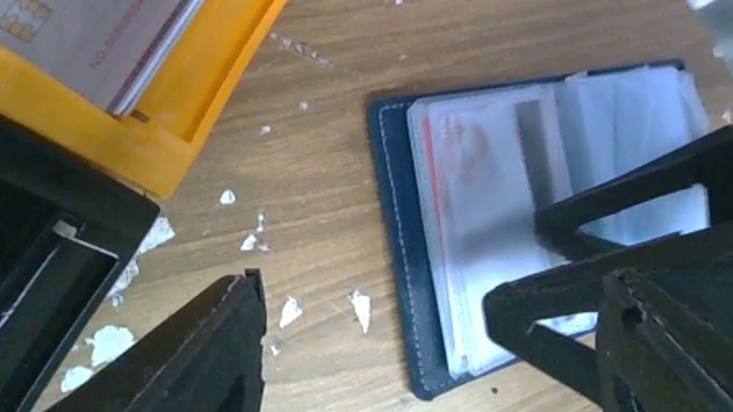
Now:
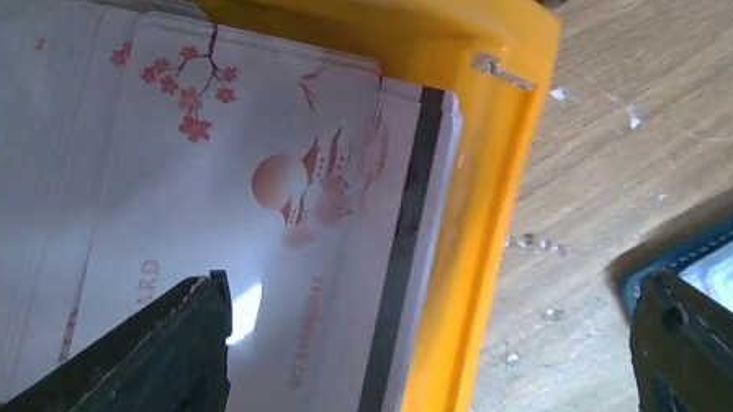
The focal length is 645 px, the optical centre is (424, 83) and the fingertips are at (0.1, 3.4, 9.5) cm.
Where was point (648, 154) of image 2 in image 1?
[402, 25]
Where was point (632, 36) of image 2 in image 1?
out of view
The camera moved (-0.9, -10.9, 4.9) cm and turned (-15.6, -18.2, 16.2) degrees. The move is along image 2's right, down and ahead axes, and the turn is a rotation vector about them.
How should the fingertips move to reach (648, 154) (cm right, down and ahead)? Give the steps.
In image 1: (402, 25)
Lens distortion: small
Corrected for the turn = (402, 25) rotated by (15.6, 18.2, -16.2) degrees = (572, -187)
Shift in y = -187 − 154 = -341 px
Pixels from centre = -187 − 83 = -270 px
Depth = (focal length × move down − pixels from centre × move ahead) / shift = (645 × (-10.9) − (-270) × 4.9) / (-341) = (-7030.5 − (-1323)) / (-341) = -5707.5 / (-341) = 16.7 cm
Right of the camera = (x − centre x) × depth / focal length = (648 − 424) × 16.7 / 645 = 5.8 cm
Down from the camera = (y − centre y) × depth / focal length = (154 − 83) × 16.7 / 645 = 1.8 cm
Offset = (right, down, depth) − fingertips = (5.8, 1.8, 16.7) − (0.1, 3.4, 9.5) = (5.7, -1.6, 7.2) cm
Would closing now pinch that exact spot? no
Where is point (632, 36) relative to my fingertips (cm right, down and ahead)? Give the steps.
In image 1: out of view, so can't triangulate
Depth ≈ 16.6 cm
Right of the camera = (x − centre x) × depth / focal length = (632 − 424) × 16.6 / 645 = 5.4 cm
Down from the camera = (y − centre y) × depth / focal length = (36 − 83) × 16.6 / 645 = -1.2 cm
Offset = (right, down, depth) − fingertips = (5.4, -1.2, 16.6) − (0.1, 3.4, 9.5) = (5.3, -4.6, 7.1) cm
Would closing now pinch that exact spot? no
